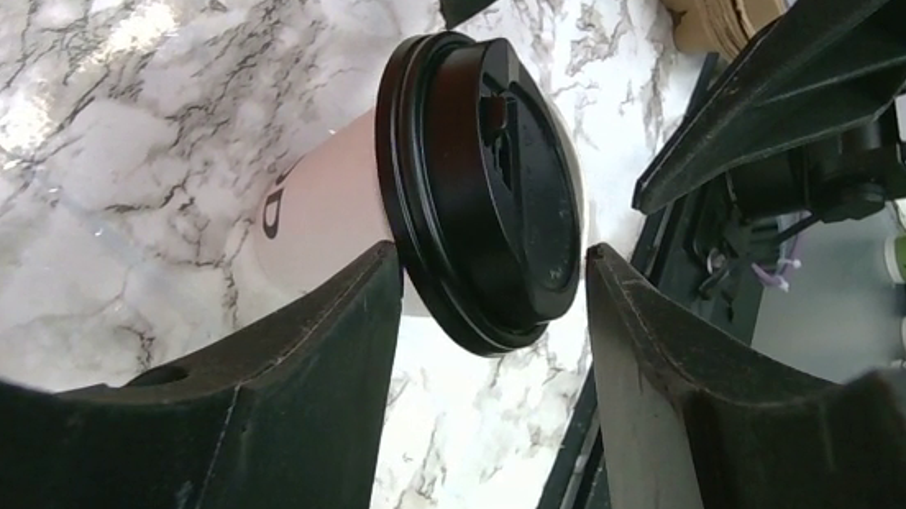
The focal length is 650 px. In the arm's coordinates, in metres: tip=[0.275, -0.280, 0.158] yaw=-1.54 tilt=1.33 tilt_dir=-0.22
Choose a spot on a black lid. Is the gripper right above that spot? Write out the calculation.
Black lid: at (473, 161)
Where the gripper would land: (471, 262)
Offset right in the picture: about -0.006 m
Offset up in the picture: about 0.021 m
Picture right, in the arm's axes = (cos(yaw), sin(yaw)) = (cos(-1.54), sin(-1.54)) = (0.031, -1.000)
Picture up, in the arm's axes = (-sin(yaw), cos(yaw)) = (1.000, 0.031)
Move = offset right * picture right + offset up * picture up = -0.006 * (0.031, -1.000) + 0.021 * (1.000, 0.031) = (0.021, 0.007) m
New position = tip + move = (0.275, -0.280) + (0.021, 0.007) = (0.296, -0.273) m
Distance to move = sqrt(0.021^2 + 0.007^2) = 0.022 m
Lined up (within 0.02 m)? 0.022 >= 0.02, so no
